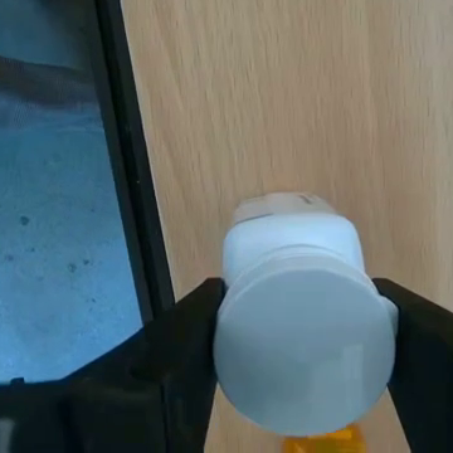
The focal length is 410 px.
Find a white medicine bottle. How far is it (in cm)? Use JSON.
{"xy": [290, 239], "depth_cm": 9.9}
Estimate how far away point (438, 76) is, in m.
0.15
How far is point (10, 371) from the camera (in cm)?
114.6
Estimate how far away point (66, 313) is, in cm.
109.3
